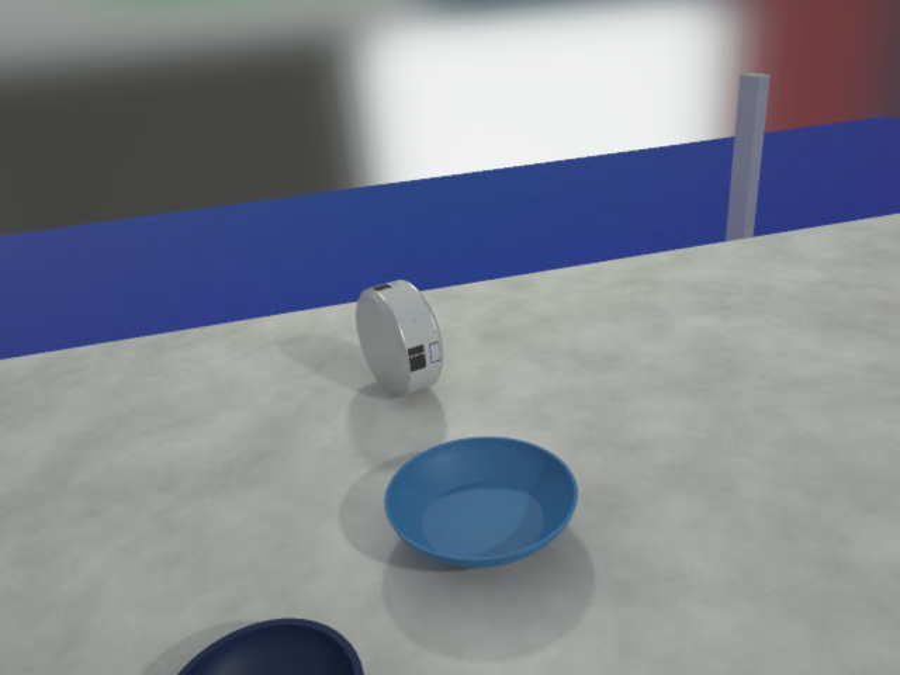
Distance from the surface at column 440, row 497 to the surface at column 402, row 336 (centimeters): 12.5
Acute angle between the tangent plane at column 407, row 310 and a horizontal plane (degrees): 39
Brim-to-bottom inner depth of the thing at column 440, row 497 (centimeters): 2.0
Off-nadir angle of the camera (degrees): 65
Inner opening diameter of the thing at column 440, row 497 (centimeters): 10.1
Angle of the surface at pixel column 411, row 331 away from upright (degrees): 29
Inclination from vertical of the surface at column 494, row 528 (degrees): 90
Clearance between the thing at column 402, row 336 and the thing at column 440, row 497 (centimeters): 8.4
